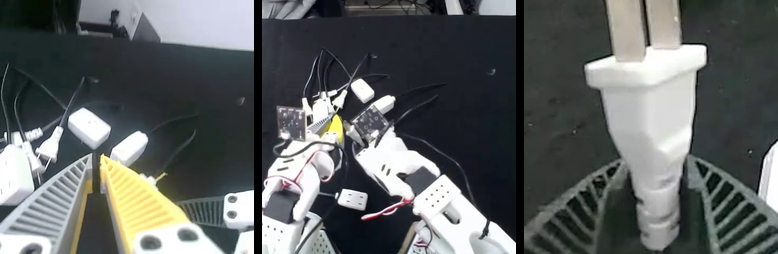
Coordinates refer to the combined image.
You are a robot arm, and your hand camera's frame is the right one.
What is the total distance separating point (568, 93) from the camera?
0.706 feet

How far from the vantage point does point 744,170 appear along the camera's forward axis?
0.20m

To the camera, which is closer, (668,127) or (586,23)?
(668,127)

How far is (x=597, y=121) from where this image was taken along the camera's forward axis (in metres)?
0.21

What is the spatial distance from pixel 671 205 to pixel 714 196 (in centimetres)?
1.4

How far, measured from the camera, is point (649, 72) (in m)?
0.10

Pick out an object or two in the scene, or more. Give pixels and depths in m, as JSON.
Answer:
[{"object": "white two-prong plug", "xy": [645, 94], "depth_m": 0.102}]

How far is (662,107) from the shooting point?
0.10 m

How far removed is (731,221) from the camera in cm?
10.4

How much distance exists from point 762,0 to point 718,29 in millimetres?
23

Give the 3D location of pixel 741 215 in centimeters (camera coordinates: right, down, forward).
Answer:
(1.7, 1.7, 10.6)

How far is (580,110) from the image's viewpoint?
0.698 ft

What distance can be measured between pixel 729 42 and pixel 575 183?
8.1cm

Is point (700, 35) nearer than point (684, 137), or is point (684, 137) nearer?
point (684, 137)

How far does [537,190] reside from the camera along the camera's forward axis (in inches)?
8.01

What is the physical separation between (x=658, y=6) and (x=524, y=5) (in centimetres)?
13.9

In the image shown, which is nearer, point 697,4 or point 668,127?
point 668,127

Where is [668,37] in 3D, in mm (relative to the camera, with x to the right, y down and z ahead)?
(3, -17, 104)
